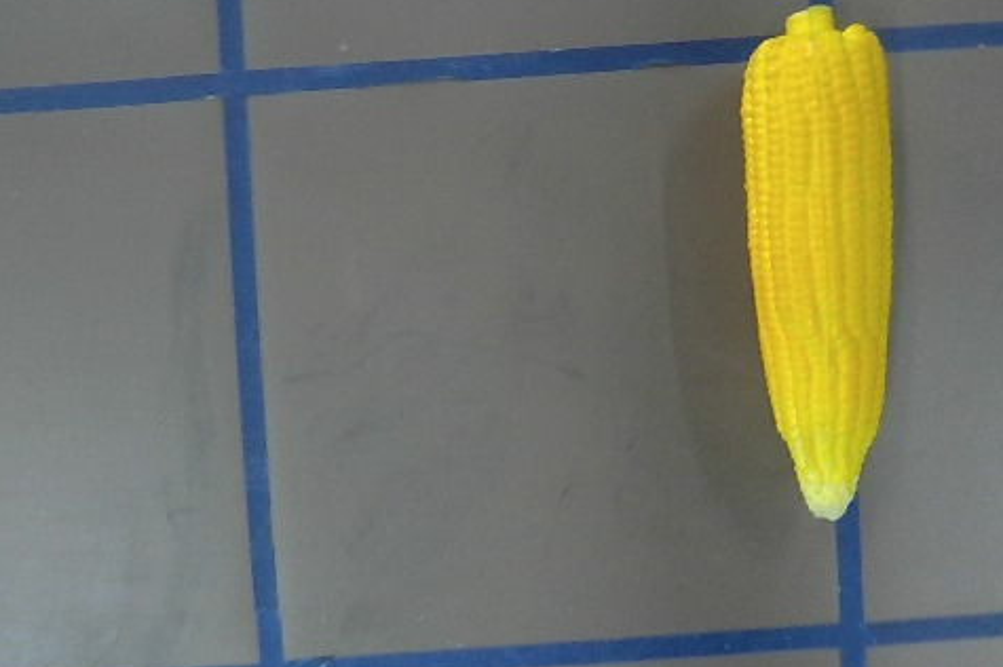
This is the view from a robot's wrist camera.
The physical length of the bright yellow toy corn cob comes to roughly 7.5 inches.
